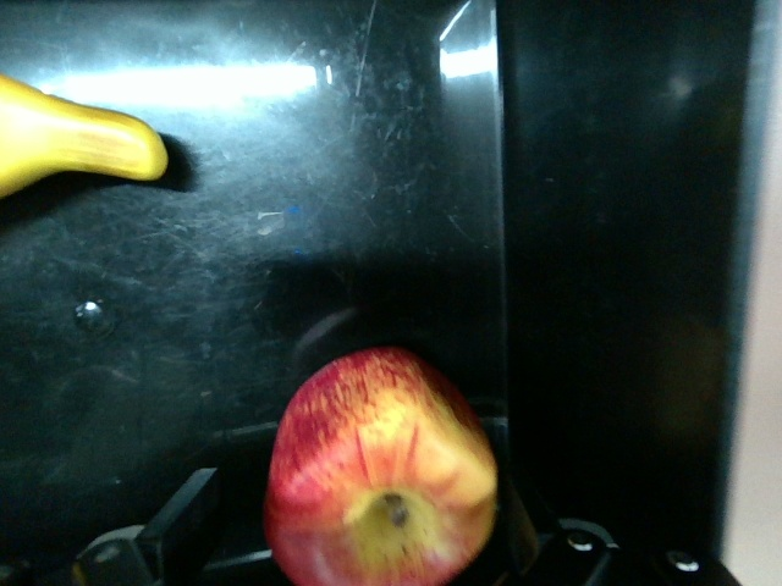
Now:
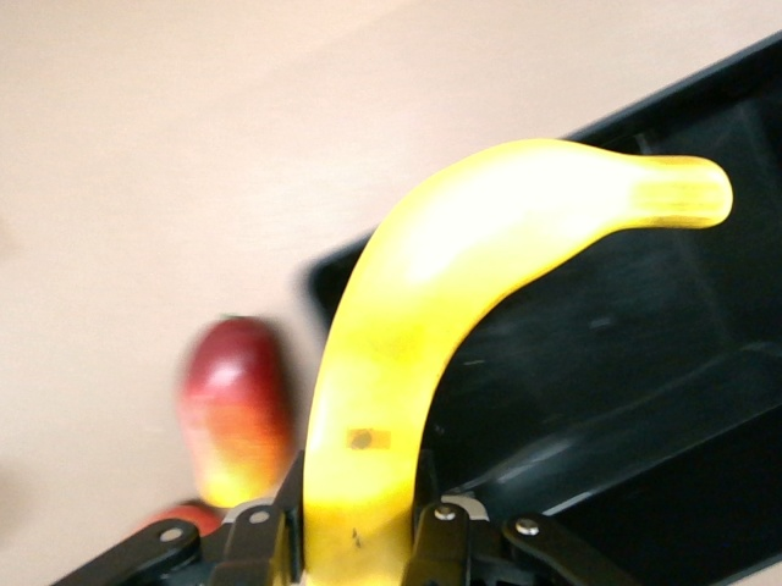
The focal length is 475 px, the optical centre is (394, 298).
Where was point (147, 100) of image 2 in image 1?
out of view
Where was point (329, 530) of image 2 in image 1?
out of view
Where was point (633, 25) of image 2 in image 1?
out of view
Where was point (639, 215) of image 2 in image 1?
moved
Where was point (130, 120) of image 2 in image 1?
out of view
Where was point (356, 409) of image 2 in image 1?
out of view
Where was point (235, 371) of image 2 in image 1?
out of view
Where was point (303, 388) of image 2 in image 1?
out of view
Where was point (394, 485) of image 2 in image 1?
moved
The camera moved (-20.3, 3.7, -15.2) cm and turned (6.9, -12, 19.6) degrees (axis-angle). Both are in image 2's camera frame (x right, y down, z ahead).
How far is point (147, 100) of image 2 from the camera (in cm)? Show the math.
Match in image 1: out of view, so can't triangulate
Depth by eye ≈ 30.9 cm
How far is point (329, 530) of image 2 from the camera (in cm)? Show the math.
Match in image 1: out of view, so can't triangulate
Depth by eye ≈ 12.1 cm
